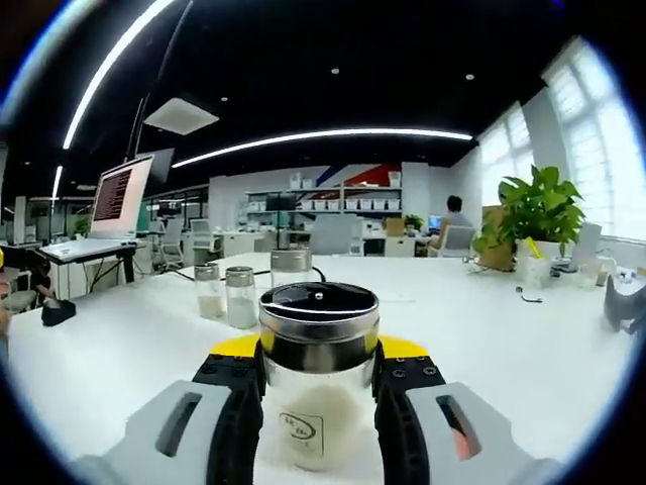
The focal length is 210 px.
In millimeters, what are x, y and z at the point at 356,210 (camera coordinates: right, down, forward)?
(846, -739, 4979)

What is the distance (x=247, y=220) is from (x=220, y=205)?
0.844 meters

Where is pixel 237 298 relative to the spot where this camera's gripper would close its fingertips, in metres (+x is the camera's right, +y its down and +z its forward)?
(-0.133, 0.028, 0.162)

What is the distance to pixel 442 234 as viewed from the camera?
2196 millimetres

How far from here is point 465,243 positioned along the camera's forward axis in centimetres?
197.4

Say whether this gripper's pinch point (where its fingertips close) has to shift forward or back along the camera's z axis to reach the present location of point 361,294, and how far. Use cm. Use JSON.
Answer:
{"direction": "back", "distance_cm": 2.9}

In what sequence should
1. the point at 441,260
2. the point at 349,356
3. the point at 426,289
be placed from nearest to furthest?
1. the point at 349,356
2. the point at 426,289
3. the point at 441,260

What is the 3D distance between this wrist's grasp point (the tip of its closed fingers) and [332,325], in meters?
0.059

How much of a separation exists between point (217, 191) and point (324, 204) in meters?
2.738

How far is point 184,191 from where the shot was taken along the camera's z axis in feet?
14.847

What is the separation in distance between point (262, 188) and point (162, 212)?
100.86 inches

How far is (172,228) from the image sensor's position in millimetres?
2499

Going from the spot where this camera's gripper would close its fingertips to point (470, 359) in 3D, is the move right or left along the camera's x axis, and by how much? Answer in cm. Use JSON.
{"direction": "right", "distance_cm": 17.0}

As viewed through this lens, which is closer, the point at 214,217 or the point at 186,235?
the point at 186,235

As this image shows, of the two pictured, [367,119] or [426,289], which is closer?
[426,289]

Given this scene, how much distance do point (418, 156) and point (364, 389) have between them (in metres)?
5.537

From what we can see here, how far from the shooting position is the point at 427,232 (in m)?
2.942

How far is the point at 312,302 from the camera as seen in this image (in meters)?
0.089

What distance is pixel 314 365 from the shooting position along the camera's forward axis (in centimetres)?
7.2

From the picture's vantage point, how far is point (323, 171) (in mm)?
5153

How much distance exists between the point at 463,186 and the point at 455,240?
104.78 inches

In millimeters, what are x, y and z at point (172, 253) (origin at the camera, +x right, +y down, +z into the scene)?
(-2089, 157, 2477)

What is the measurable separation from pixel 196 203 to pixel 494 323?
565.6 centimetres

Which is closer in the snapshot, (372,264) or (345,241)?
(372,264)

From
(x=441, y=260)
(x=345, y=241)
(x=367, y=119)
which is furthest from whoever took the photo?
(x=367, y=119)

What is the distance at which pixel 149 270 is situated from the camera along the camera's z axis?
4.989ft

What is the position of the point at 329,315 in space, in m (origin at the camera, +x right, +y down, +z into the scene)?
(0.003, 0.028, 0.078)
